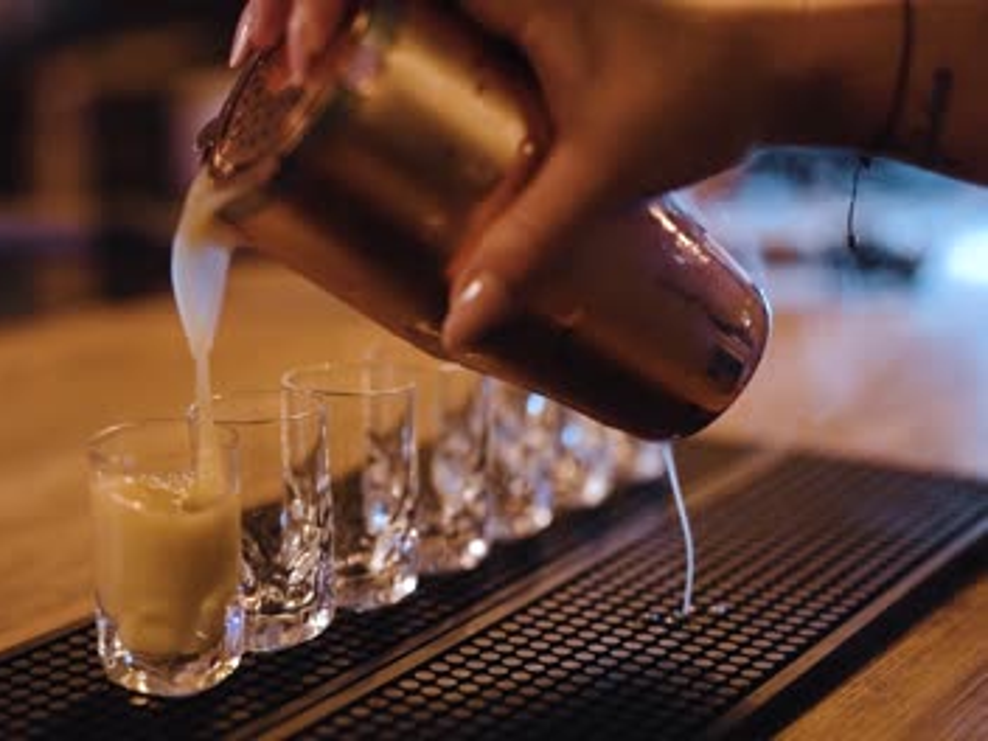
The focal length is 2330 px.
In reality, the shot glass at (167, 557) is 1.4 inches wide.
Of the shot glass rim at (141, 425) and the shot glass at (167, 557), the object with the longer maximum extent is the shot glass.
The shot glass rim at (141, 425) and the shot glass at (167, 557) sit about 1.9 inches from each other.
